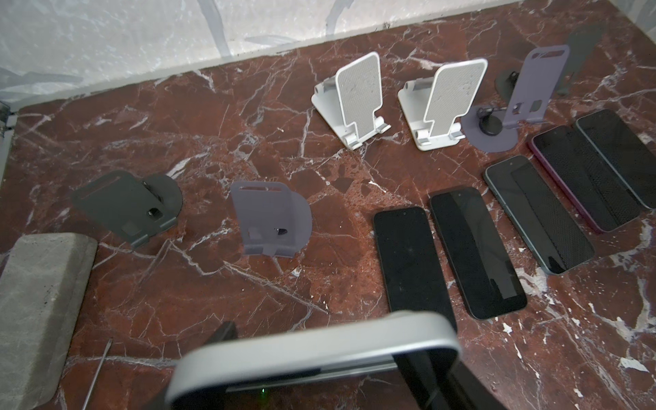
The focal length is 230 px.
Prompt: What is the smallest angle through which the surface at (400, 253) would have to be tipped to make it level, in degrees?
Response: Around 1°.

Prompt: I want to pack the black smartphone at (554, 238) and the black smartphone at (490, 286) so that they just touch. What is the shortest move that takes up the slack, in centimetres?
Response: Around 2.4 cm.

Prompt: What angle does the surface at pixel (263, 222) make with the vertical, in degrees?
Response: Around 30°.

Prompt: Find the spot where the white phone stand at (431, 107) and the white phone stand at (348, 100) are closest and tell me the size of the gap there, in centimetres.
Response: Around 3.3 cm.

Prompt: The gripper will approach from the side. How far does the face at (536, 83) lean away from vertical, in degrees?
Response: Around 33°.

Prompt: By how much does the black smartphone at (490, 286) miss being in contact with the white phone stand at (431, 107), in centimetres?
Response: Around 6.3 cm.

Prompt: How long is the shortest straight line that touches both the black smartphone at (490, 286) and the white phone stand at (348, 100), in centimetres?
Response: Around 11.2 cm.

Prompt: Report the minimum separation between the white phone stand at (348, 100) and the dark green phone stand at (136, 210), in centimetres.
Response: Around 22.7 cm.

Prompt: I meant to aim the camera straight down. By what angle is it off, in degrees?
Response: Around 21°.

